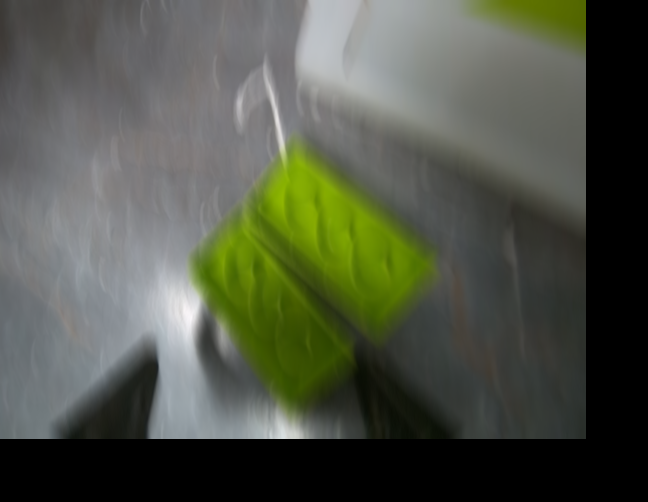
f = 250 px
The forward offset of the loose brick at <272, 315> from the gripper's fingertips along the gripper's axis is 0.3 inches.
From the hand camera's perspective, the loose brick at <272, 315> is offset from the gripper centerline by 0.5 inches up.
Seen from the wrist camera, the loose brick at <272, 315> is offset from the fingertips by 0.2 inches right.
